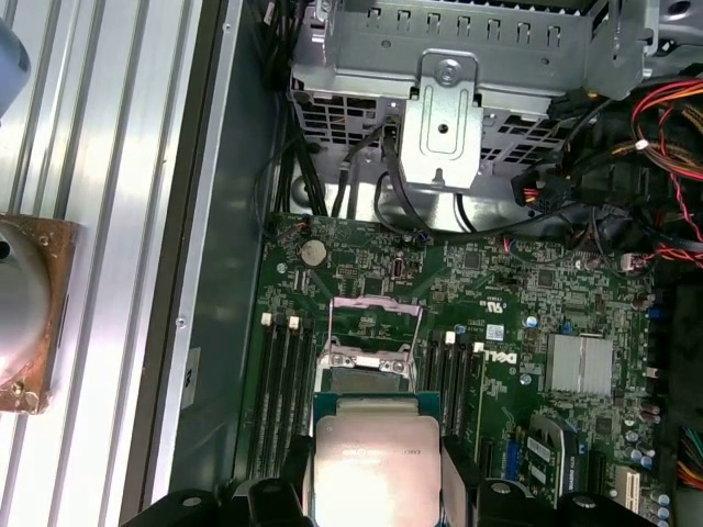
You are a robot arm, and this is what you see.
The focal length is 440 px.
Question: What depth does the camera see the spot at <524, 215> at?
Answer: 35.4 cm.

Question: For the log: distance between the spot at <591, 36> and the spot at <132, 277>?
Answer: 37.8 cm.

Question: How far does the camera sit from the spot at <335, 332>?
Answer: 33.4 cm.

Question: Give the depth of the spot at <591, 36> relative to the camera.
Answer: 26.7 cm.

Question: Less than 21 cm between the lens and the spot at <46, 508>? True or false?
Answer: False.

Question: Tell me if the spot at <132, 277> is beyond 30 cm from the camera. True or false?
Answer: True.

